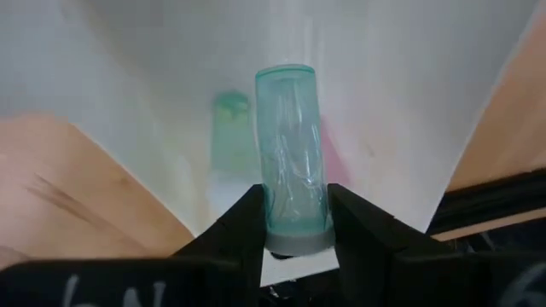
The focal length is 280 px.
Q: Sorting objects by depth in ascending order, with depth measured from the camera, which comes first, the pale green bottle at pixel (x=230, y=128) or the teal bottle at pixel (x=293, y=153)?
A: the teal bottle
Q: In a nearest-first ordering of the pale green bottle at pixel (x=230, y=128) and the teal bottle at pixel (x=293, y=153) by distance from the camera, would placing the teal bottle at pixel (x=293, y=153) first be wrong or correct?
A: correct
